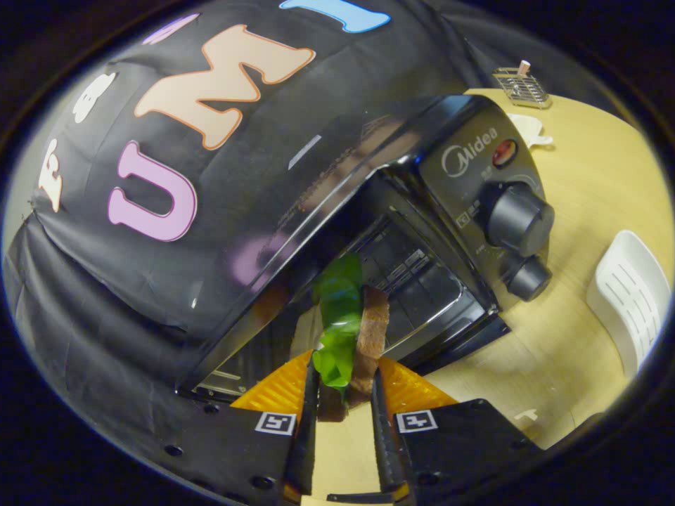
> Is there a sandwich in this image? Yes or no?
Yes.
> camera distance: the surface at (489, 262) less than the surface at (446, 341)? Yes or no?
Yes.
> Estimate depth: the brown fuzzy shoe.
I can't find the brown fuzzy shoe in this picture.
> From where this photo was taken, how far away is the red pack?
I can't find the red pack in this picture.
